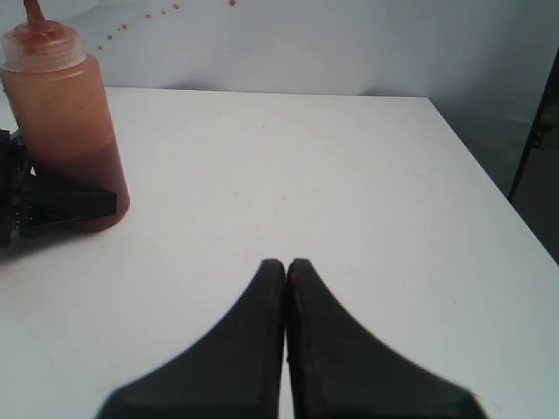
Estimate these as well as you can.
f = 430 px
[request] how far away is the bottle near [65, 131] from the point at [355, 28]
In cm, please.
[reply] That's roughly 47.4 centimeters.
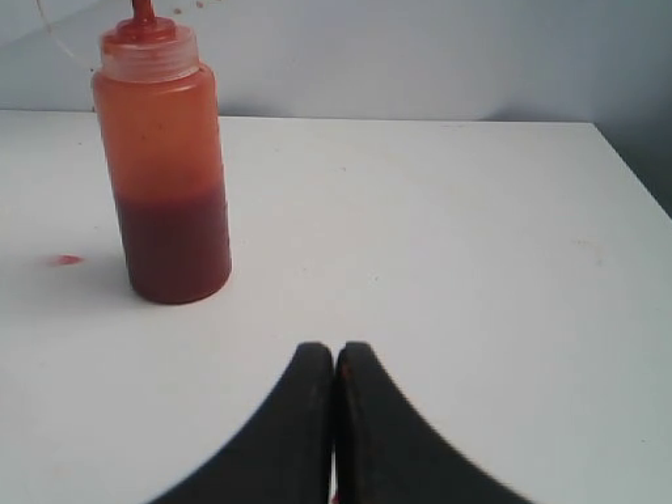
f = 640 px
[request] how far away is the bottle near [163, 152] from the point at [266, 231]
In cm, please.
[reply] That's roughly 15.4 centimeters.
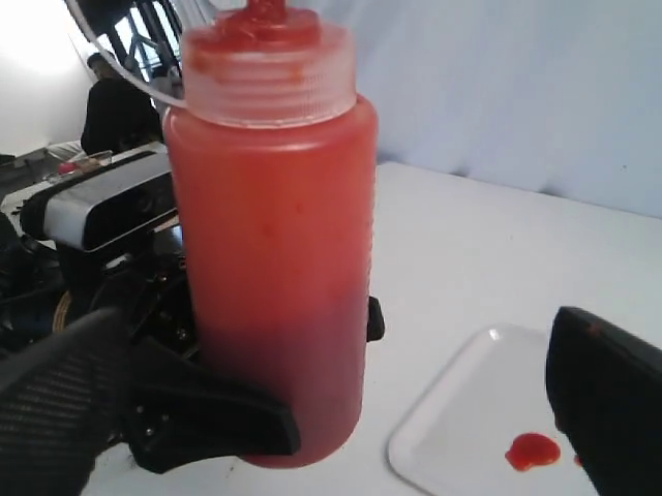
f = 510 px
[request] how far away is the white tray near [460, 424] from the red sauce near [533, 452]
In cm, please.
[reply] That's roughly 6.2 centimeters.
